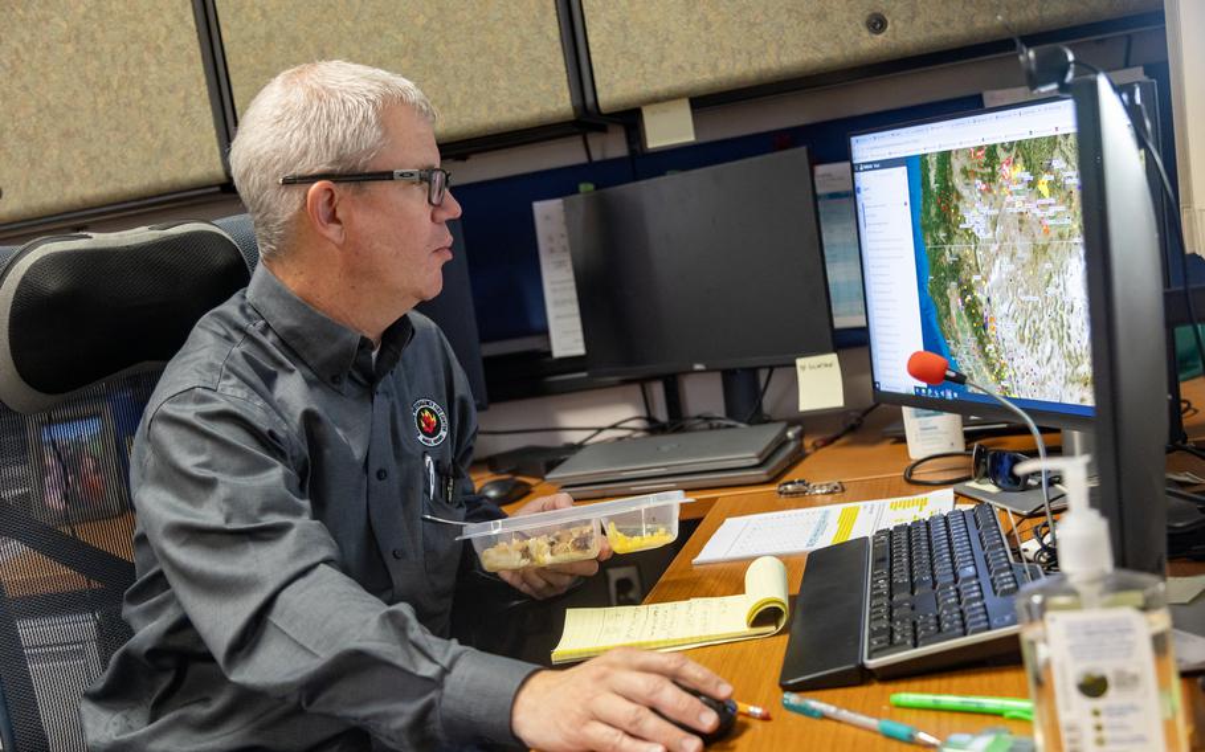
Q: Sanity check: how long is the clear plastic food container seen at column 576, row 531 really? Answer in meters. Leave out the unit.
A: 0.24
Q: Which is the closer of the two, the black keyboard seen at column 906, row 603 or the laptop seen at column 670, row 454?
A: black keyboard
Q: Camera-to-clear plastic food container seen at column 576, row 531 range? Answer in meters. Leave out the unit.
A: 1.80
